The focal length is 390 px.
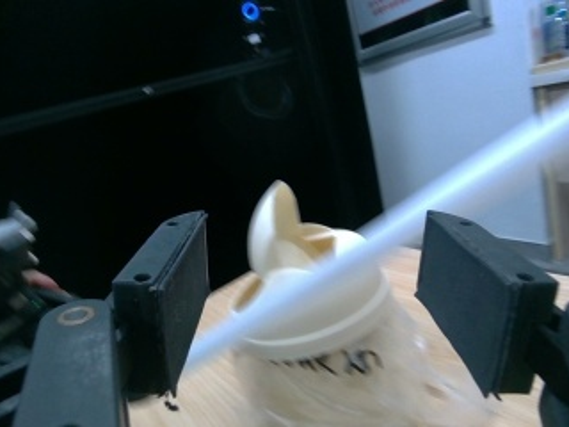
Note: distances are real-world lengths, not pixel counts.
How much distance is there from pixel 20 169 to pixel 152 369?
1.337 m

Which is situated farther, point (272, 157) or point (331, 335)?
point (272, 157)

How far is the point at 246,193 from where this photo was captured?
1583mm

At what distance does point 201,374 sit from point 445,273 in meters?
0.460

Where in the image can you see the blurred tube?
[402, 232]

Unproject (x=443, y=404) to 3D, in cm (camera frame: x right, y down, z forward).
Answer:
(14.2, 17.1, 34.3)

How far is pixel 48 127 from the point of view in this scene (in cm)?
118.2

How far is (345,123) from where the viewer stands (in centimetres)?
162.1

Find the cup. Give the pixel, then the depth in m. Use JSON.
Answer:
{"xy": [320, 324], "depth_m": 0.282}

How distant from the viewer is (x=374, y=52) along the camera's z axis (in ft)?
5.590

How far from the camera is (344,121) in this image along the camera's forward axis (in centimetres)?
162.0

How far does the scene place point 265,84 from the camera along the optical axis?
1576 millimetres

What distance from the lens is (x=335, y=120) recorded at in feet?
5.312

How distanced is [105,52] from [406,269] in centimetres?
118.0

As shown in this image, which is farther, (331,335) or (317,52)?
(317,52)

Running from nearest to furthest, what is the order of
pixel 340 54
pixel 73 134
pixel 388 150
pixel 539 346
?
pixel 539 346
pixel 73 134
pixel 340 54
pixel 388 150

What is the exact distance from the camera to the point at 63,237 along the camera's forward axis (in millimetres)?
1238

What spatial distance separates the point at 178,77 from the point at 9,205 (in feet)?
2.248

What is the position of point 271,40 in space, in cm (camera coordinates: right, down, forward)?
(-5.4, -70.5, 156.7)
